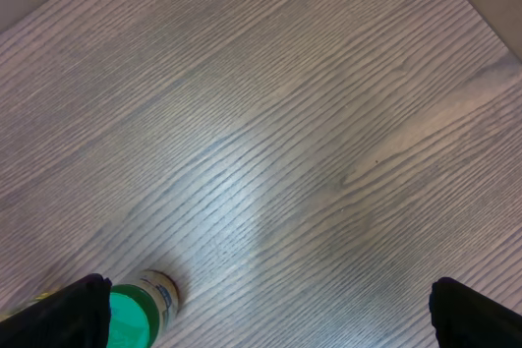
Input: gripper cam: up or down to line up with the green-lidded jar?
Output: Down
Input: how much further does the gripper need to advance to be level with the green-lidded jar
I need it in cm.
Output: 13.3 centimetres
Input: The green-lidded jar sideways from the fingers: how far (cm)?
Output: Left by 11.6 centimetres
